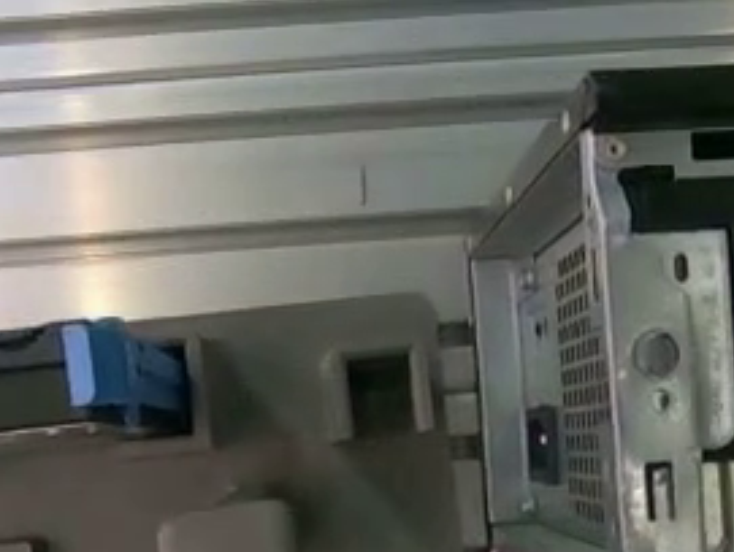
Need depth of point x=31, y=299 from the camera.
37.7 cm
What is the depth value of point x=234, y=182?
38.7 cm
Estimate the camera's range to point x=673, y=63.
40.4 cm
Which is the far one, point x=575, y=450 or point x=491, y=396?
point x=491, y=396
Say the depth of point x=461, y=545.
36.8 cm
